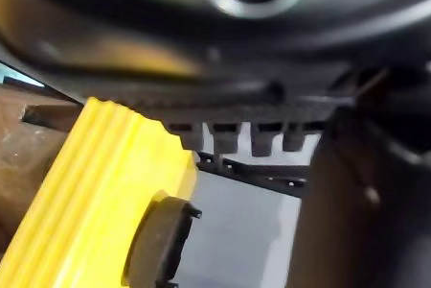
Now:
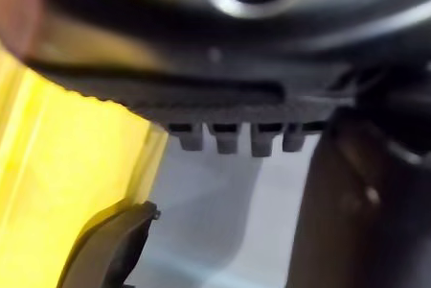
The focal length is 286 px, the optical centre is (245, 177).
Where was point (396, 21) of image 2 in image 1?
moved
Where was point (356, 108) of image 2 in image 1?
on the gripper
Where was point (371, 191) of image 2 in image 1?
on the gripper
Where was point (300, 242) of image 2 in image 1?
on the gripper
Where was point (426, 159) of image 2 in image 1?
on the gripper
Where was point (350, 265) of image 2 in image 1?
on the gripper
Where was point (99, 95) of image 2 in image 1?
on the gripper
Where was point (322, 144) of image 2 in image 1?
on the gripper
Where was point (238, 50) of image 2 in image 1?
on the gripper
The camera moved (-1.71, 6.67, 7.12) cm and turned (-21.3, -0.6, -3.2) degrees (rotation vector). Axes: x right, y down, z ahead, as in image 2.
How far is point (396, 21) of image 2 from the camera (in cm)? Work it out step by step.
Match in image 1: it moved, so can't triangulate
Estimated depth ≈ 4.6 cm
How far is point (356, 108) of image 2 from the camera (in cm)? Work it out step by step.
Match in image 1: it moves with the camera, so can't triangulate
Estimated depth ≈ 5.7 cm
